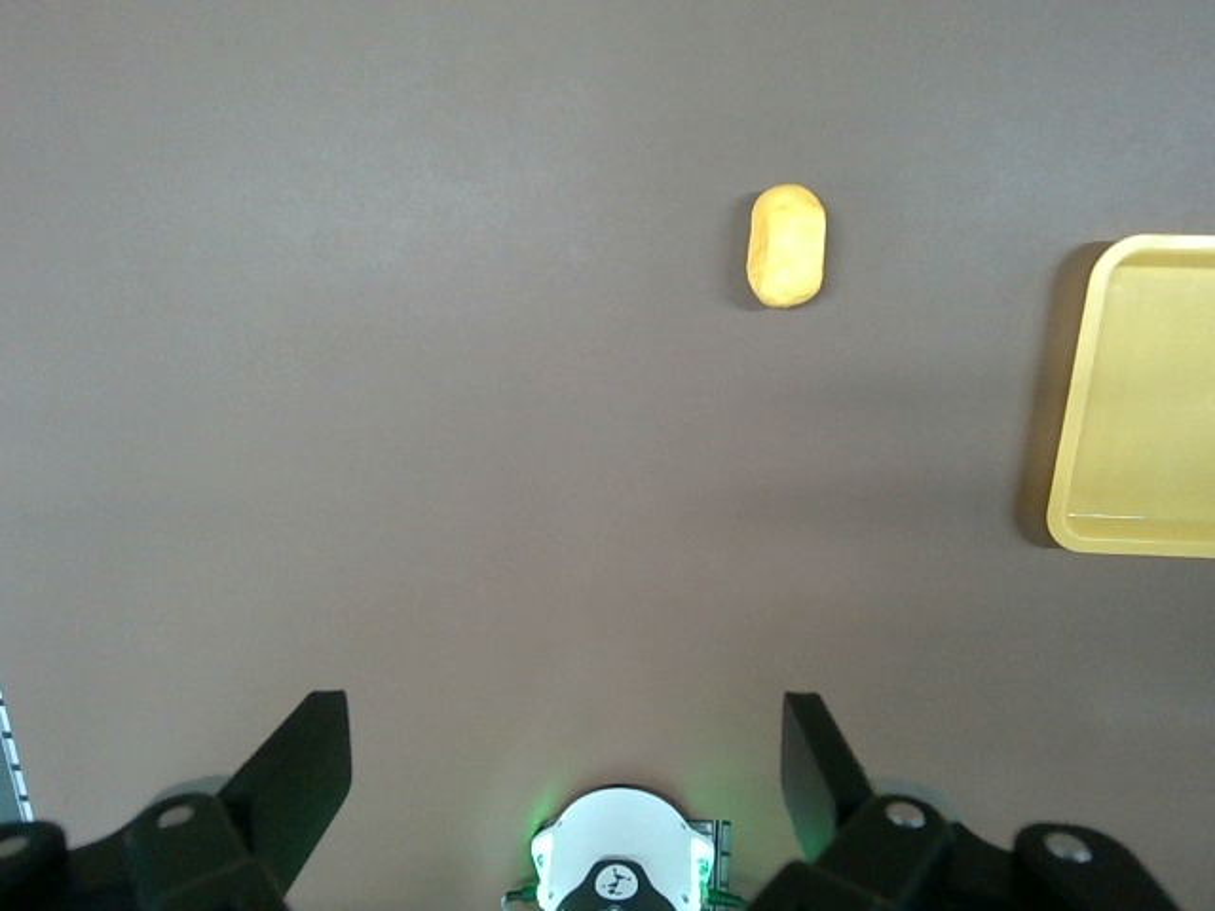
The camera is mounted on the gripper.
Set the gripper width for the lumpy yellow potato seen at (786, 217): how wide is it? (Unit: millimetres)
55 mm, roughly.

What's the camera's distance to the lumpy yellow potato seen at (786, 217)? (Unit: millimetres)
It's about 554 mm away.

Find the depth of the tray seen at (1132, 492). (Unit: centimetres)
Estimated at 63.3 cm.

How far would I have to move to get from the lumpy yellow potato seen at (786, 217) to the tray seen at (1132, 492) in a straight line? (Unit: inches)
~15.4 in

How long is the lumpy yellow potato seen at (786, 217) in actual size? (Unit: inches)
About 3.6 in, I think.

